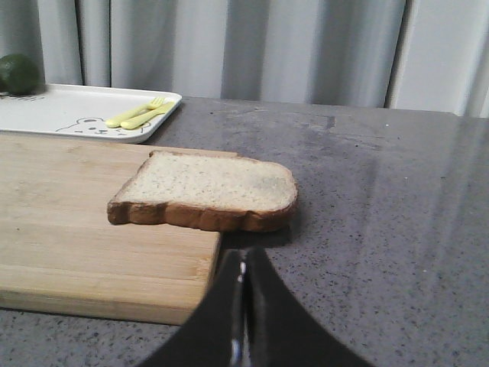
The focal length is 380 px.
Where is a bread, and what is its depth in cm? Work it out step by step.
Pixel: (210, 192)
Opposite edges: (124, 185), (297, 197)
Size in the image = √((297 - 124)² + (197 - 185)²) = 173 px
True size ≈ 13.6 cm
Distance = focal length · true size / size in the image = 380 · 13.6 / 173 = 29.9 cm
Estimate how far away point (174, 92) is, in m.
0.806
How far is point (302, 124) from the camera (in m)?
0.610
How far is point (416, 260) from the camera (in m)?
0.282
